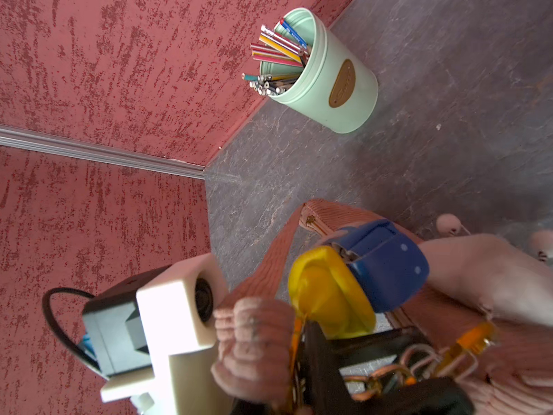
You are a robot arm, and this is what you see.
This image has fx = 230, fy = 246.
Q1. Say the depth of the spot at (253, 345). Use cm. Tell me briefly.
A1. Depth: 7.5 cm.

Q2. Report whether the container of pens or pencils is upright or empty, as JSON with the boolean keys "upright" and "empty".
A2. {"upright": true, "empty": false}

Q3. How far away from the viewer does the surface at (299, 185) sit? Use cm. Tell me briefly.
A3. Somewhere near 47.6 cm.

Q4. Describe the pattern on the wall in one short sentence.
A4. The wall is red with a mottled pattern of darker, streaky patches.

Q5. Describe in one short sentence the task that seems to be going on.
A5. A pink ribbed fabric item seems to be being handled on a grey surface.

